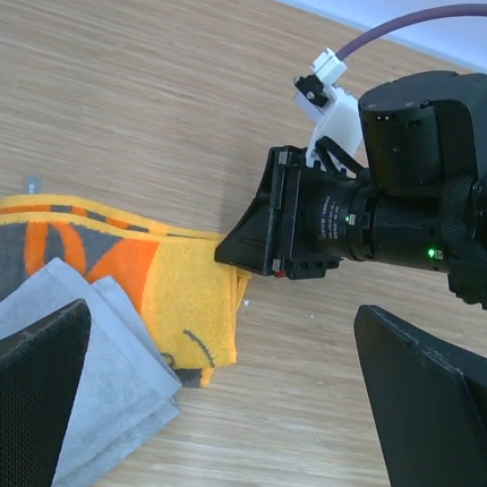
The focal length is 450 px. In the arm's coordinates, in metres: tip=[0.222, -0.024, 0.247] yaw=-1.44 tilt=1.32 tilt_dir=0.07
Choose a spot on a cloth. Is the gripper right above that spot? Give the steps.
Cloth: pixel (128, 386)
Going straight down, the gripper lands at: (160, 398)
Offset right in the picture ≈ -0.024 m
Offset up in the picture ≈ 0.007 m
Picture right, in the arm's axes = (cos(yaw), sin(yaw)) = (cos(-1.44), sin(-1.44)) = (0.130, -0.991)
Picture up, in the arm's axes = (-sin(yaw), cos(yaw)) = (0.991, 0.130)
Move = offset right * picture right + offset up * picture up = -0.024 * (0.130, -0.991) + 0.007 * (0.991, 0.130) = (0.004, 0.025) m
Target = tip + move = (0.222, -0.024) + (0.004, 0.025) = (0.226, 0.001) m
Distance to move = sqrt(0.004^2 + 0.025^2) = 0.025 m
Lined up (within 0.02 m)? 0.025 >= 0.02, so no
